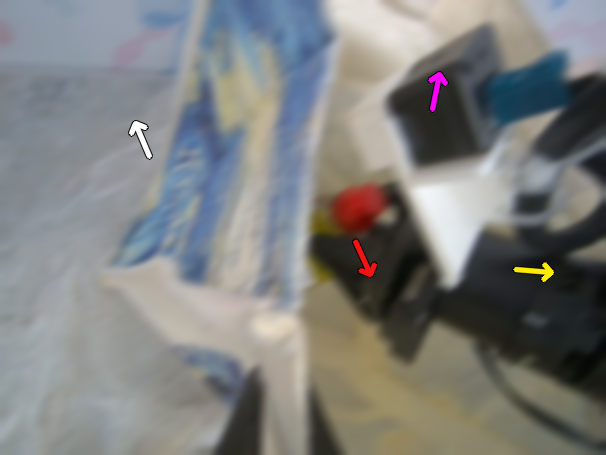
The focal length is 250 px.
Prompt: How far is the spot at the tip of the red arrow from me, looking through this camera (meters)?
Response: about 0.143 metres

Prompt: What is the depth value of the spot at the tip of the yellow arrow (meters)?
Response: about 0.128 metres

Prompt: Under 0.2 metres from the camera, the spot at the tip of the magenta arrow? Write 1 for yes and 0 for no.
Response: 1

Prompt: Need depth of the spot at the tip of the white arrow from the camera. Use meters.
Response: about 0.300 metres

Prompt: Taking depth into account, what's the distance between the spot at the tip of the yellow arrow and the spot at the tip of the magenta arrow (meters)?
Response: about 0.106 metres

